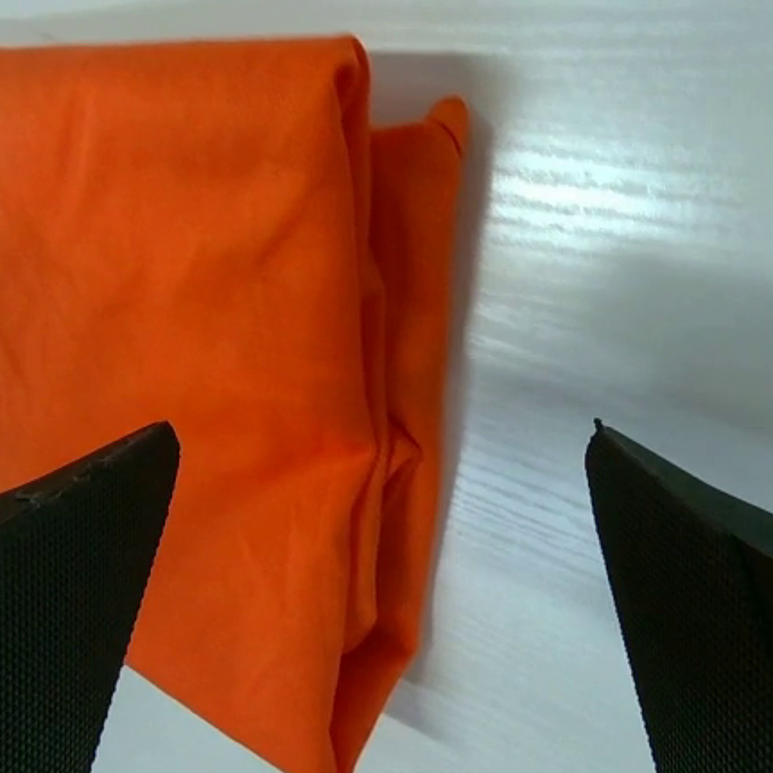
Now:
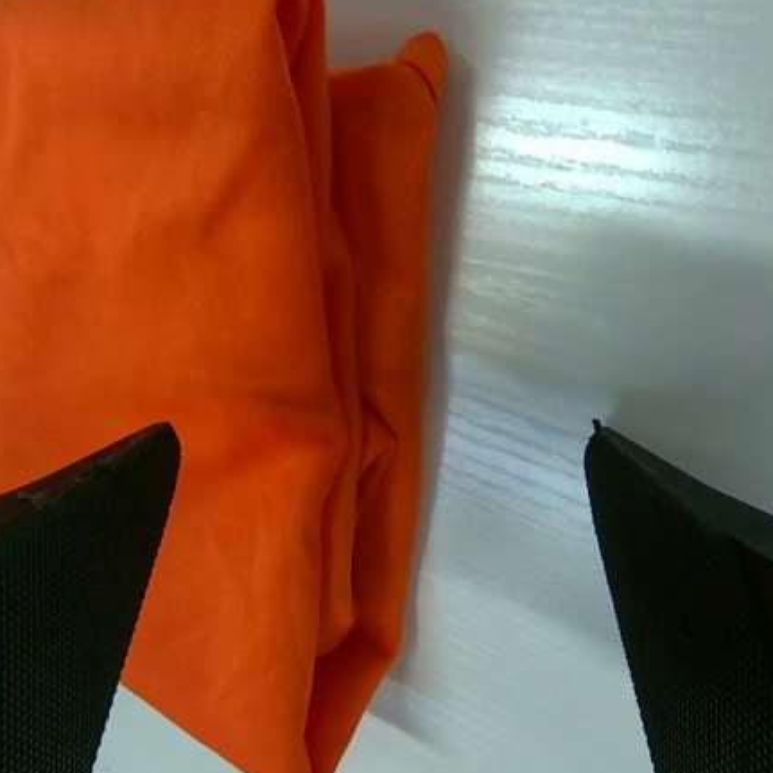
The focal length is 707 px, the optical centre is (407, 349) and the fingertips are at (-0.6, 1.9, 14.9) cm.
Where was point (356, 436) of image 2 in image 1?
[383, 447]
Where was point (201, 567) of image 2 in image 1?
[235, 570]
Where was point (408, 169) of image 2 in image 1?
[435, 212]
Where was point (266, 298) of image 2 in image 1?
[312, 320]
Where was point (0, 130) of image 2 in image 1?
[69, 173]
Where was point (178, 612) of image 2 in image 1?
[211, 613]
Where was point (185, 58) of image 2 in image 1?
[251, 116]
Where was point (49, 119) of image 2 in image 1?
[117, 165]
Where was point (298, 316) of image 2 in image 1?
[340, 336]
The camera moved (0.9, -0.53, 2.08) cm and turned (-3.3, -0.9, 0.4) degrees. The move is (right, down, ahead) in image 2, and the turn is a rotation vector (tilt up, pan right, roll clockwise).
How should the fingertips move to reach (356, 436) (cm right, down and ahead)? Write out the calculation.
Same point in image 1: (383, 447)
Lens distortion: small
Without the rotation = (383, 447) rotated by (3.3, 0.9, -0.4) degrees = (395, 406)
Shift in x = 395 − 356 = 39 px
Pixels from centre = 395 − 407 = -12 px
Depth = (focal length × move right − pixels from centre × move ahead) / shift = (707 × 0.9 − (-12) × 2.08) / 39 = (636.3 − (-24.96)) / 39 = 661.26 / 39 = 17.0 cm
Right of the camera = (x − centre x) × depth / focal length = (356 − 407) × 17.0 / 707 = -1.2 cm
Down from the camera = (y − centre y) × depth / focal length = (436 − 349) × 17.0 / 707 = 2.1 cm
From the fingertips = (right, down, depth) − fingertips = (-1.2, 2.1, 17.0) − (-0.6, 1.9, 14.9) = (-0.6, 0.2, 2.1) cm
Would the fingertips close on that exact spot? maybe
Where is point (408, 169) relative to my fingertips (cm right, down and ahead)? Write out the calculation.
Same point in image 1: (435, 212)
Lens distortion: small
Without the rotation = (435, 212) rotated by (3.3, 0.9, -0.4) degrees = (445, 169)
Shift in x = 445 − 408 = 37 px
Pixels from centre = 445 − 407 = 38 px
Depth = (focal length × move right − pixels from centre × move ahead) / shift = (707 × 0.9 − 38 × 2.08) / 37 = (636.3 − 79.04) / 37 = 557.26 / 37 = 15.1 cm
Right of the camera = (x − centre x) × depth / focal length = (408 − 407) × 15.1 / 707 = 0.0 cm
Down from the camera = (y − centre y) × depth / focal length = (169 − 349) × 15.1 / 707 = -3.8 cm
From the fingertips = (right, down, depth) − fingertips = (0.0, -3.8, 15.1) − (-0.6, 1.9, 14.9) = (0.6, -5.7, 0.2) cm
Would the fingertips close on that exact spot? no
